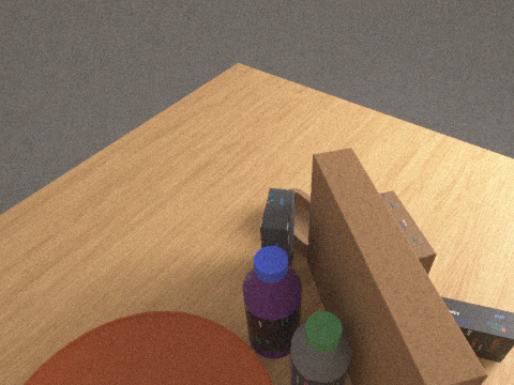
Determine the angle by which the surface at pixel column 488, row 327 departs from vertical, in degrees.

89°

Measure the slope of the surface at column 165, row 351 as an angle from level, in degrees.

0°

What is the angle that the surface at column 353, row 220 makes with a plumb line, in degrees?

89°

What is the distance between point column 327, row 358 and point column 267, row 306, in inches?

2.6 in

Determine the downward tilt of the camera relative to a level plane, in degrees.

44°

